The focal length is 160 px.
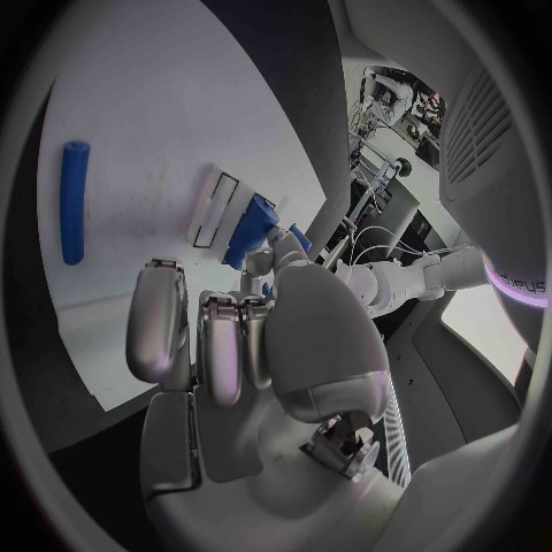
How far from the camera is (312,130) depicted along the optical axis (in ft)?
0.509

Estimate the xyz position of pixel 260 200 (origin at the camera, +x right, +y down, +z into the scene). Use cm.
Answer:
(-1.1, -5.4, 13.1)

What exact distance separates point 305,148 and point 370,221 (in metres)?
1.466

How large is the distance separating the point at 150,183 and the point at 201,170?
0.037 meters

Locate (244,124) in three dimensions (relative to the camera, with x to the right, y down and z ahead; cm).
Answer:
(-2.2, -9.2, 9.6)

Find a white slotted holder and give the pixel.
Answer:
[212,207]

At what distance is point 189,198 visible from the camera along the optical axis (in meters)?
0.101

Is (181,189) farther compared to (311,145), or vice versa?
(311,145)

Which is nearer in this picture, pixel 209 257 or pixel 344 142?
pixel 209 257

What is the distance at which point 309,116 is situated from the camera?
13.8 cm

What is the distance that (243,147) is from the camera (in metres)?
0.108

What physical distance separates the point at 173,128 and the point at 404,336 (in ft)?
11.001

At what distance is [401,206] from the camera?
3.548 ft

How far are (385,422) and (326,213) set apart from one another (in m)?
2.296

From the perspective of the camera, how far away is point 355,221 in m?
1.276

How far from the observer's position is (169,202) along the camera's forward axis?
0.296ft

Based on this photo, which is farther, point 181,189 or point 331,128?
point 331,128

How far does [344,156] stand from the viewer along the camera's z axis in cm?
26.9
